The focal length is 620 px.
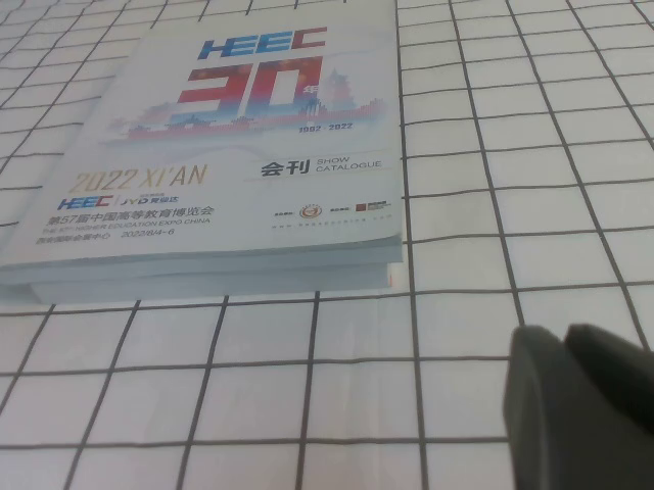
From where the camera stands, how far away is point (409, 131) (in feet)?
1.40

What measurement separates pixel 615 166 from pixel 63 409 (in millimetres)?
328

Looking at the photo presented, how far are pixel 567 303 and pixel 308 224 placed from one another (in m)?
0.13

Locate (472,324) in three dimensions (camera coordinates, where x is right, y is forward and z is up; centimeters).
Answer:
(7.3, 29.5, -3.4)

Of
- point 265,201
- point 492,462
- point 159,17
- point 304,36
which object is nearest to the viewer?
point 492,462

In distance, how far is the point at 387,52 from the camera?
0.47 m

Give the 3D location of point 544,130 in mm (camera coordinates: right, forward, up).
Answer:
(146, 403, 79)

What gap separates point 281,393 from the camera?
0.29m

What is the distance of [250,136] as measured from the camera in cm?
41.0

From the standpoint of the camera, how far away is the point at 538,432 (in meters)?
0.08

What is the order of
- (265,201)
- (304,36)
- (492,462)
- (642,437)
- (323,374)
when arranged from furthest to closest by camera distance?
(304,36), (265,201), (323,374), (492,462), (642,437)

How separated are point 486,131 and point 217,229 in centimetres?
19.4

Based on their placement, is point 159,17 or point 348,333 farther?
point 159,17

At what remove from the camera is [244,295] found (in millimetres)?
341

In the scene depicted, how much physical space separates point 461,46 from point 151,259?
318 mm

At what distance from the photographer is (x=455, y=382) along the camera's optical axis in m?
0.27

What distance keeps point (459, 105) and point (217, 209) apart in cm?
19.7

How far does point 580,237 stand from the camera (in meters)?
0.33

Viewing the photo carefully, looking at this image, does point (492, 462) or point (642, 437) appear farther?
point (492, 462)

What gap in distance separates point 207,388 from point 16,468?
0.296 ft

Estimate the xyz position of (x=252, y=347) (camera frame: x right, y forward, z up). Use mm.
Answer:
(-33, 311, -48)

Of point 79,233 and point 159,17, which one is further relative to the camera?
point 159,17

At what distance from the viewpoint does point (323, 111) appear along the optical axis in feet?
1.37
